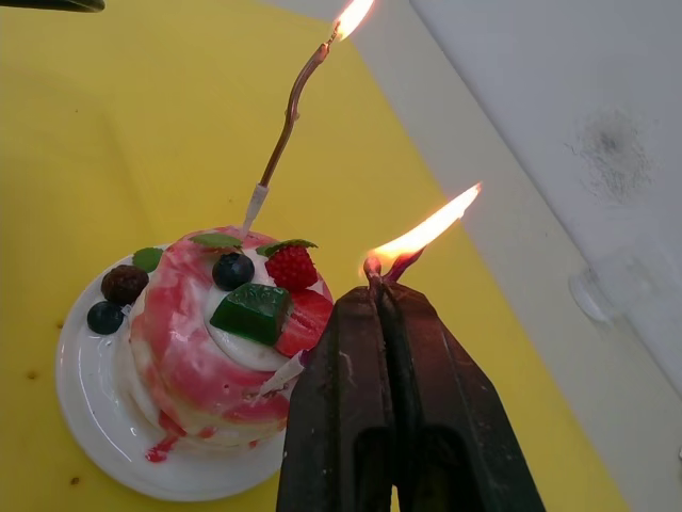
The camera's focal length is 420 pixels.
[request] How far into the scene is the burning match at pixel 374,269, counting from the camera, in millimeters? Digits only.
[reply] 109
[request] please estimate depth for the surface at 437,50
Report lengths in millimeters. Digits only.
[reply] 707
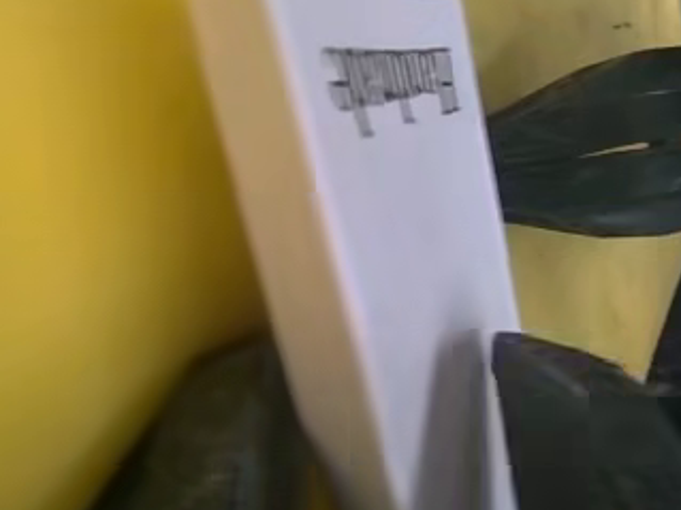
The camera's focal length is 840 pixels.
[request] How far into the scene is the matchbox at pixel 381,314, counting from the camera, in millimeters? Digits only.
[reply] 75
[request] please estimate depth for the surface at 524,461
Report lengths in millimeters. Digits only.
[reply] 87
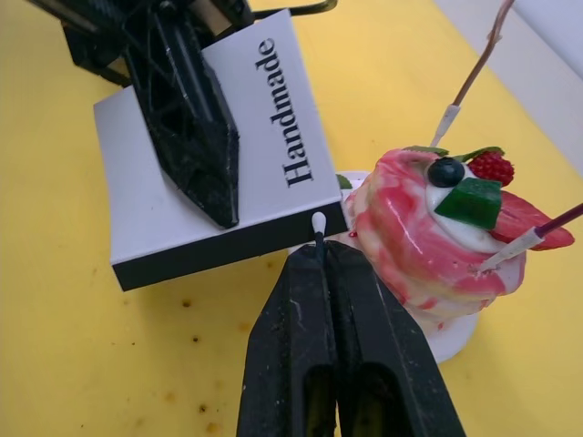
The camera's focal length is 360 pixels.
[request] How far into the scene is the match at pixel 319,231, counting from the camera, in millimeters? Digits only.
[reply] 109
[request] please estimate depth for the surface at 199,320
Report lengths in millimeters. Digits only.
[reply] 165
